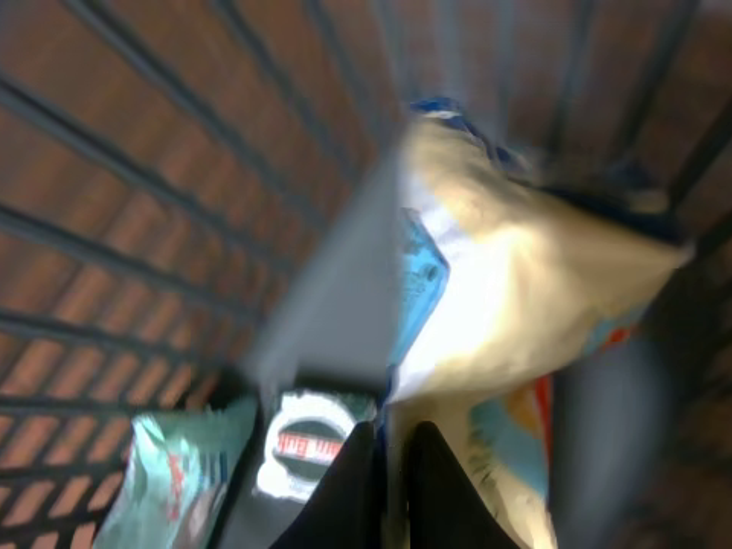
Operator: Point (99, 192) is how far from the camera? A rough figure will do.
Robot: Along the camera's viewing axis, point (99, 192) is 19 centimeters out.
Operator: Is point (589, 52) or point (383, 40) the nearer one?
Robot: Comparing how far point (589, 52) and point (383, 40) are from the camera, the nearer is point (589, 52).
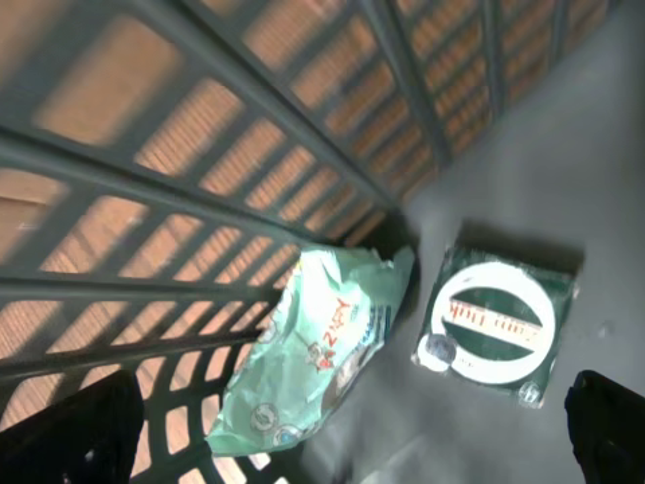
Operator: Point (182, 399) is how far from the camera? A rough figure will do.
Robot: Along the camera's viewing axis, point (182, 399) is 21 centimeters out.
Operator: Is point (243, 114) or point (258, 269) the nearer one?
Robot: Comparing how far point (243, 114) and point (258, 269) are from the camera, the nearer is point (243, 114).
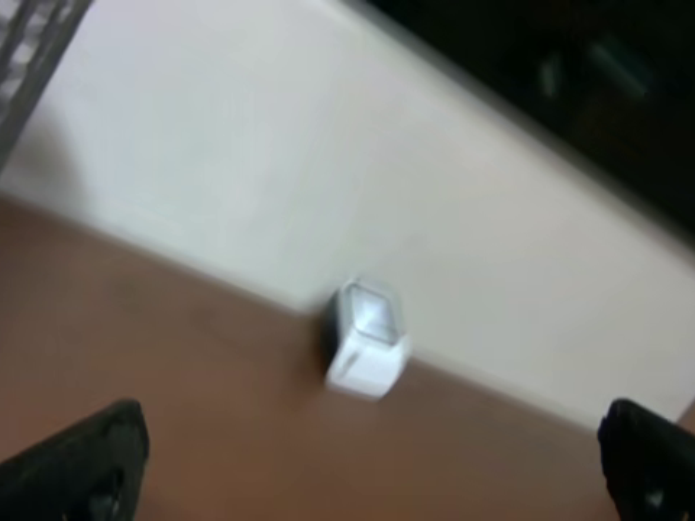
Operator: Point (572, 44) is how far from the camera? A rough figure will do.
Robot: Along the camera's viewing axis, point (572, 44) is 65 centimeters out.
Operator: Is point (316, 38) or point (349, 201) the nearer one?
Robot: Comparing how far point (316, 38) and point (349, 201) are from the camera, the nearer is point (316, 38).
